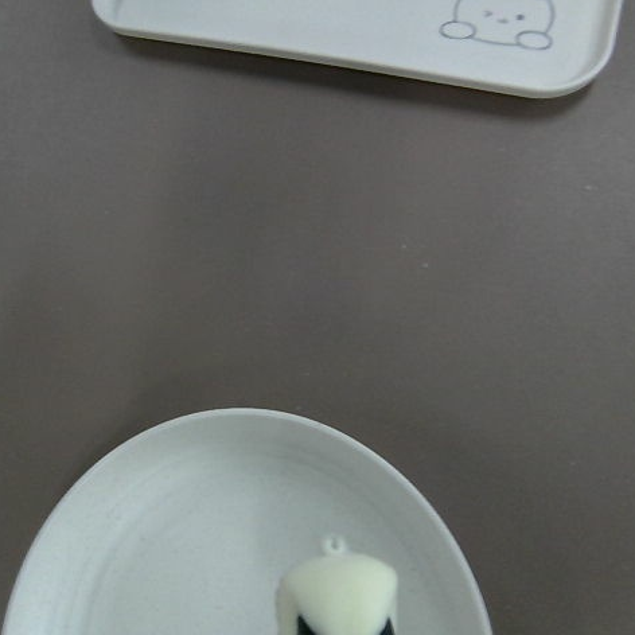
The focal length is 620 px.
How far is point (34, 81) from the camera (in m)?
0.392
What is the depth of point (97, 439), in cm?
31.0
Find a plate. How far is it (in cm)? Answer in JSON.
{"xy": [175, 537], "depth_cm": 28.2}
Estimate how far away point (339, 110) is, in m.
0.346
